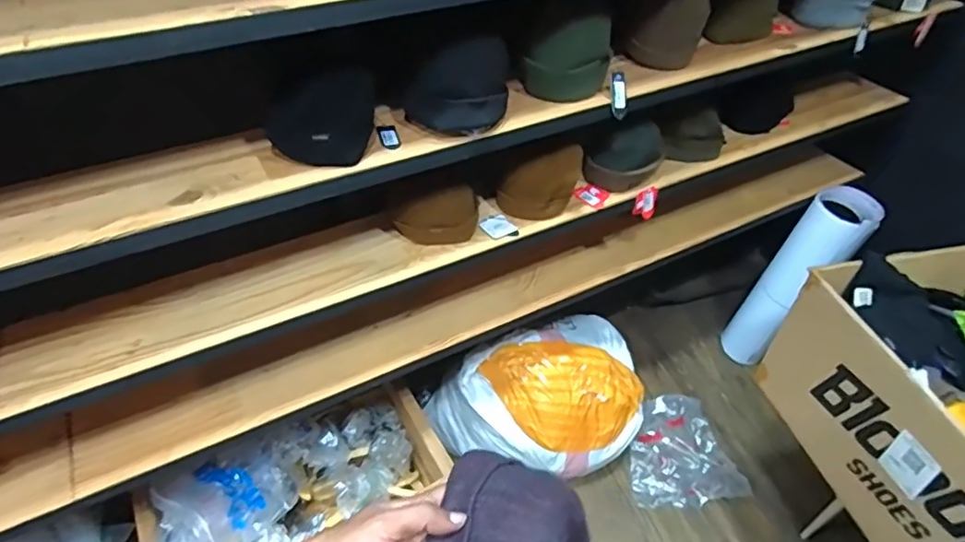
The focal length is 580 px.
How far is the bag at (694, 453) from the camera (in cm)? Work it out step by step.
Edge pixels: (630, 484), (750, 485)
Physical span ≈ 33.6 cm
Span in pixels = √((750 - 630)² + (485 - 484)²) = 120 px
Distance from the camera = focal length · physical span / span in pixels = 580 · 33.6 / 120 = 162.4 cm
